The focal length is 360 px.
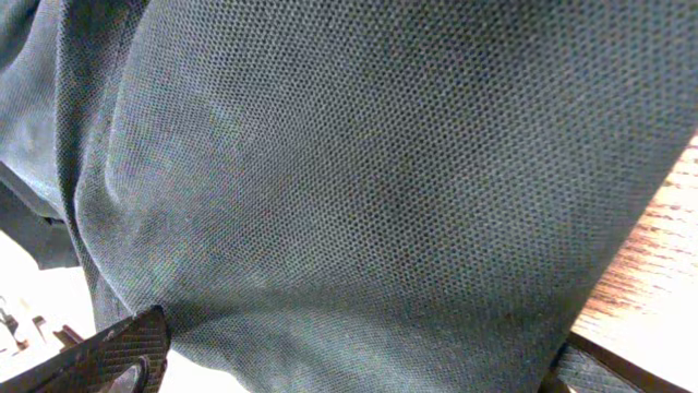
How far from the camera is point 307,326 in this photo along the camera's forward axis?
93 mm

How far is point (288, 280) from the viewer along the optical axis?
0.282 feet

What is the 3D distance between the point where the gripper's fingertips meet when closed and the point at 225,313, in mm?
35

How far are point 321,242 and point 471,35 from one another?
0.164 feet

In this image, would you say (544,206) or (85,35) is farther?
(85,35)

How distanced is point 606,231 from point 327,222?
0.05 metres

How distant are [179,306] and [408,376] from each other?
0.217 ft

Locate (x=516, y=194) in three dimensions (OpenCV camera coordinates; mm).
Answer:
(30, 0, 62)

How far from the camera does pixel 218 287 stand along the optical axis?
3.74 inches

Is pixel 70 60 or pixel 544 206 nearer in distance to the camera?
pixel 544 206

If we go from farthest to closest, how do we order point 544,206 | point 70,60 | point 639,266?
point 70,60 → point 639,266 → point 544,206

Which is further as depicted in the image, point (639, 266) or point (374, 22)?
point (639, 266)

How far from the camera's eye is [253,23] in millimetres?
69

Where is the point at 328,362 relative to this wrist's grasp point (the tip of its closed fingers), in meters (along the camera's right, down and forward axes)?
(-0.004, 0.011, 0.001)

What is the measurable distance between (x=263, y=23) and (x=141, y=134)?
47 millimetres

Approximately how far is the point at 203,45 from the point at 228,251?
48 millimetres

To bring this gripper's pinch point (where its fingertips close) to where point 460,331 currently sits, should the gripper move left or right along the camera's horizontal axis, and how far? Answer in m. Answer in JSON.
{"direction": "right", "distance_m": 0.025}

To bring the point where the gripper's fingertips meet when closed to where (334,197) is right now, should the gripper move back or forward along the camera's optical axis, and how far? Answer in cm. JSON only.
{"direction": "back", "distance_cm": 1.9}

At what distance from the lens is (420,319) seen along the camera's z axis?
77 mm

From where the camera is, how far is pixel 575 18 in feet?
0.18

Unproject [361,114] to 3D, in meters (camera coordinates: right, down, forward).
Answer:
(0.003, -0.016, 0.068)

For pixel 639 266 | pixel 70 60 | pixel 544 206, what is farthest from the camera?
pixel 70 60

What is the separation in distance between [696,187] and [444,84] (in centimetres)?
5.7

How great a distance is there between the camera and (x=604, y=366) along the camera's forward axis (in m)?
0.06

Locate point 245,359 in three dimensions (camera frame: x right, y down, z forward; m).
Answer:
(-0.030, 0.049, 0.105)

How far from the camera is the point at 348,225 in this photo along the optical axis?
7.5 cm

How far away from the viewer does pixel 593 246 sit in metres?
0.06
